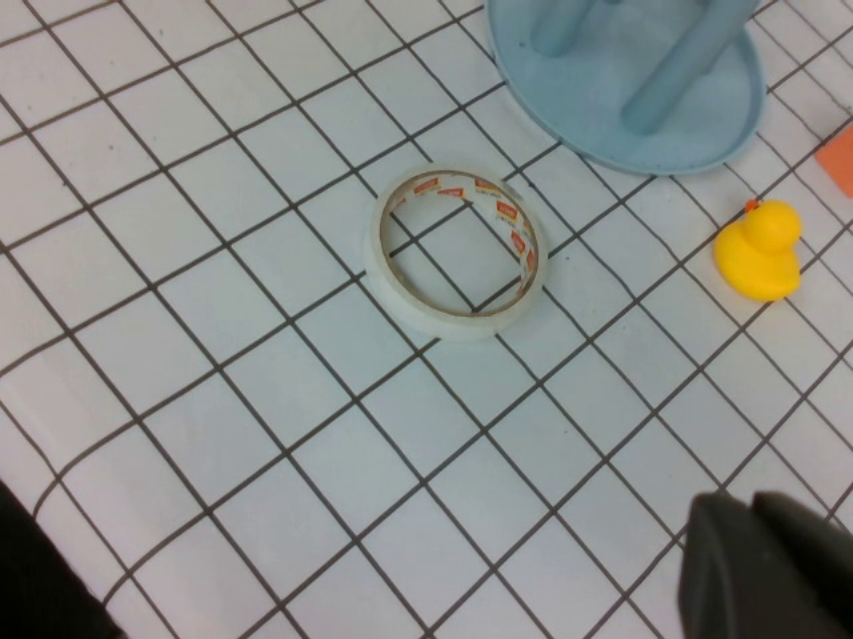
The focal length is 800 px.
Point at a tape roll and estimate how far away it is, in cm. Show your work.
Location: (433, 180)
Opposite edges: (369, 231), (544, 275)
Apparent size = sqrt((544 - 369)**2 + (275 - 231)**2) = 180 px
Real size ~ 9.1 cm
Distance = focal length * real size / apparent size = 800 * 9.1 / 180 = 40.4 cm
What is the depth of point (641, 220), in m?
0.458
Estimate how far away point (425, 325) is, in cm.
38.6
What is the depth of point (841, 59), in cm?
56.1
